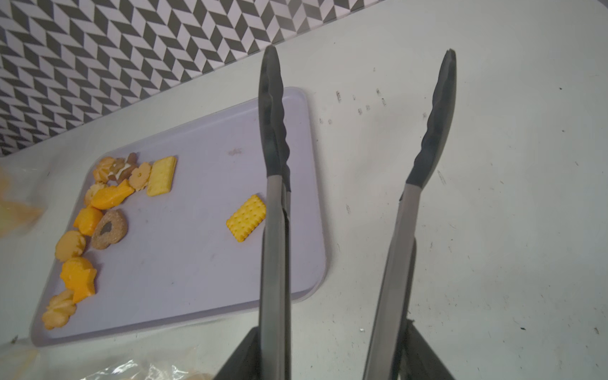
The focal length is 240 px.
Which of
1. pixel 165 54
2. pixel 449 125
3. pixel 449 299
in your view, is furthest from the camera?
pixel 165 54

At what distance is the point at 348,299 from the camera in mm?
209

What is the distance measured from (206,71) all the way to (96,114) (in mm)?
268

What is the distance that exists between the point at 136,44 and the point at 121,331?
1.419 ft

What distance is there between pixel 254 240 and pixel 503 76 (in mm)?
332

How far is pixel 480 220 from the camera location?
21.0cm

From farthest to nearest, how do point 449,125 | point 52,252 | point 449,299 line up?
point 52,252, point 449,299, point 449,125

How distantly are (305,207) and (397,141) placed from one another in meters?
0.125

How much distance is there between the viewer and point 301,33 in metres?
0.440

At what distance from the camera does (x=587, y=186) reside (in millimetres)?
200

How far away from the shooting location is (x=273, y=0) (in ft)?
1.319

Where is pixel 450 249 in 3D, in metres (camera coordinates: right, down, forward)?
(0.128, 0.049, 0.206)

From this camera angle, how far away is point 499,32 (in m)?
0.305

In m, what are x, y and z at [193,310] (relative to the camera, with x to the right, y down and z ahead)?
(-0.114, 0.116, 0.245)

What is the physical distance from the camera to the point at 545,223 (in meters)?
0.196

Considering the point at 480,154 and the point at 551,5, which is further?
the point at 551,5

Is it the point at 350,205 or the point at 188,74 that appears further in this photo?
the point at 188,74

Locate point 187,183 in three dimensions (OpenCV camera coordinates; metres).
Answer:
(-0.159, -0.008, 0.330)

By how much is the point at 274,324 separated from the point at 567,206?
263mm

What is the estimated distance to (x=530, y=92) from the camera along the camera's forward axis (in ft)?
0.837

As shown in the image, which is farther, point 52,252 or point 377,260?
point 52,252

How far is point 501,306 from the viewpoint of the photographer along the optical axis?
0.586 ft

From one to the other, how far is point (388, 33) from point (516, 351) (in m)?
0.380
